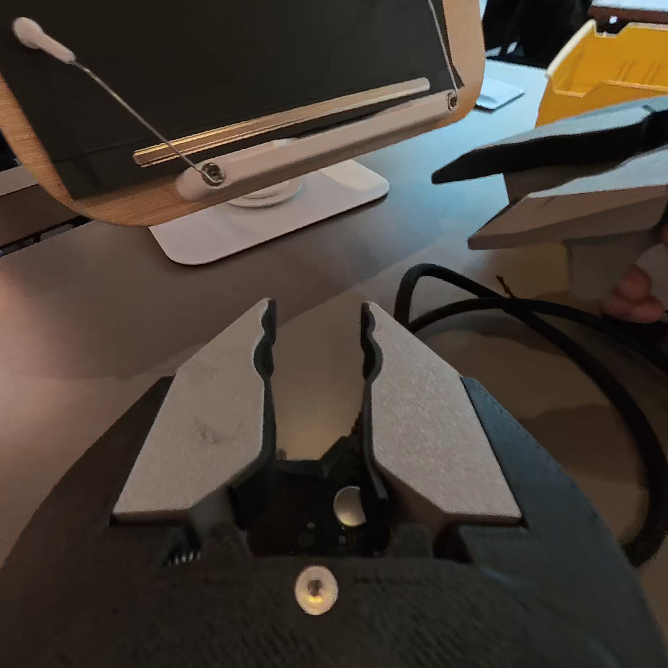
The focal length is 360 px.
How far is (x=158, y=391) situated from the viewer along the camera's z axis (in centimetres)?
8.7

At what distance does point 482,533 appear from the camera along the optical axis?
2.42 inches

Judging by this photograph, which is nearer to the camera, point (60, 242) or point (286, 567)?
point (286, 567)

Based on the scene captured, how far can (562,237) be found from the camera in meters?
0.146

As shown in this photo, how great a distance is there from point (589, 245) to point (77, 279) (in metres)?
0.327

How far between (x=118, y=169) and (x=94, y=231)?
174mm

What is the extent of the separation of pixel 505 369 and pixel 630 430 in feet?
0.215

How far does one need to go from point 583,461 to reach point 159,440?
0.199 metres

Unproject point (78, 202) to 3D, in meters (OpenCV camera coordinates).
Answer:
(-0.127, -0.065, 0.174)

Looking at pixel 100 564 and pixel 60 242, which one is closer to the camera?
pixel 100 564

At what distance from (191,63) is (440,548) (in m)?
0.238

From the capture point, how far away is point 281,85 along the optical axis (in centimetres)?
21.5

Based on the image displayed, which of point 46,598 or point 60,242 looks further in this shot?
point 60,242

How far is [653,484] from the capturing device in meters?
0.176

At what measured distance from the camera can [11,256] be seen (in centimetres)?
29.1

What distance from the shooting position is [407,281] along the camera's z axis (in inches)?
9.01

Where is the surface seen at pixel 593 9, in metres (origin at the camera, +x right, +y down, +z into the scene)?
(0.881, -1.111, 1.291)

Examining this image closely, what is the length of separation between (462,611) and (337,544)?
4.03 inches

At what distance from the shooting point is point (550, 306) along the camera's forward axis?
0.238m

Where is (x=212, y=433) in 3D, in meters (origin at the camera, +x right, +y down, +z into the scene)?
(-0.027, 0.021, 0.077)

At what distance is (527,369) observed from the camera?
0.223 metres
